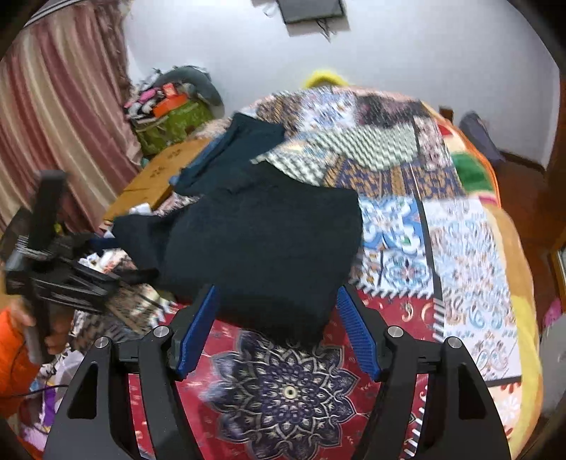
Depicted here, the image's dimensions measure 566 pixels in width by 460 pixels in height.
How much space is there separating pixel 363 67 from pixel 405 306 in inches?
60.63

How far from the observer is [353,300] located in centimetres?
9.4

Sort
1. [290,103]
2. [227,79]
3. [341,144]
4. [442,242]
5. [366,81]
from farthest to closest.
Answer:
[227,79] → [366,81] → [290,103] → [341,144] → [442,242]

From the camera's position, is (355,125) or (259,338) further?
(355,125)

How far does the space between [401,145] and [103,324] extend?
2.112 ft

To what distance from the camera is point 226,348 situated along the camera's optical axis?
0.146m

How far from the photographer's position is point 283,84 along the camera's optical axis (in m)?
1.344

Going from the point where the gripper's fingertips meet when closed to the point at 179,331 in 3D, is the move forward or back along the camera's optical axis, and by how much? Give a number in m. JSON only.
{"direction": "back", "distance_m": 0.055}

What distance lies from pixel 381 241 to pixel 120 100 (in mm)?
2230

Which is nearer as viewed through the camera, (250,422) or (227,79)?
(250,422)

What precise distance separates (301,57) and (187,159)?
111.8 centimetres

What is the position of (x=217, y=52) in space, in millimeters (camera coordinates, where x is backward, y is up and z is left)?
(-1215, 1417, 459)

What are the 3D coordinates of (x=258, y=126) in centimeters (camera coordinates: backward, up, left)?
(-62.0, 33.6, 5.6)

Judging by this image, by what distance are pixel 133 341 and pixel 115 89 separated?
7.426ft

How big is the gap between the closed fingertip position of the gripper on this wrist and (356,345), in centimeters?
6.1

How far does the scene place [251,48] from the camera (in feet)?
3.783

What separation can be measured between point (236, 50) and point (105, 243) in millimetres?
1701

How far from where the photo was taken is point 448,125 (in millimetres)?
389

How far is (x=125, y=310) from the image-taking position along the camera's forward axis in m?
0.179

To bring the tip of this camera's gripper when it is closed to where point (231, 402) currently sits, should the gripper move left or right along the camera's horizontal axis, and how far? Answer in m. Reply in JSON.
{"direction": "left", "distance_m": 0.031}

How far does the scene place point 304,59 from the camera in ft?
3.743

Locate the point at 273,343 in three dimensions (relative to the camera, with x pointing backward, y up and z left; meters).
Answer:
(-0.158, -0.085, 0.002)

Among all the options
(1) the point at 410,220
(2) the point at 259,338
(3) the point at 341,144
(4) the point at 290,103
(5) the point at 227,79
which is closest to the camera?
(2) the point at 259,338

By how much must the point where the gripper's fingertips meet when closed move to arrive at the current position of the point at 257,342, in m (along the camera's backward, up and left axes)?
(-0.025, -0.047, 0.015)

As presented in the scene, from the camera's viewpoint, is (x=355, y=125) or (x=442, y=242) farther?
(x=355, y=125)

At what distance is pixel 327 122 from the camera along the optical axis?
0.632m

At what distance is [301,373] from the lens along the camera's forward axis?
5.64 inches
